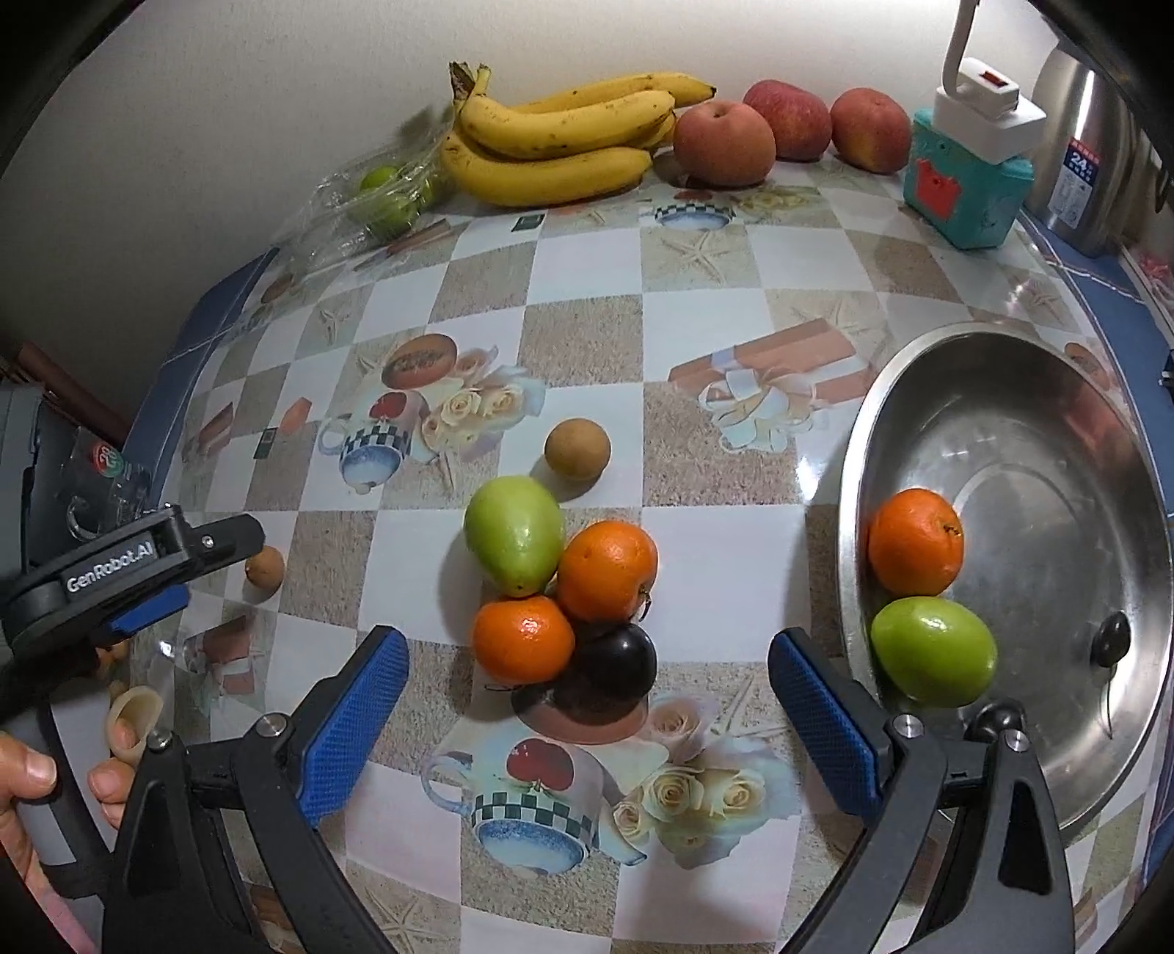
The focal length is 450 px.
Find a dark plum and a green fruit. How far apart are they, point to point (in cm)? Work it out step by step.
Dark plum: pixel (615, 657), depth ≈ 14.4 cm
Green fruit: pixel (516, 534), depth ≈ 15.0 cm
Difference in the image plane ≈ 5.3 cm
Depth difference = 15.0 − 14.4 = 0.6 cm
Distance = √(difference in the image plane² + depth difference²) = √(5.3² + 0.6²) = 5.3 cm
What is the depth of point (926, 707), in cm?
12.5
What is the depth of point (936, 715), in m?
0.123
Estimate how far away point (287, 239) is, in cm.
32.3
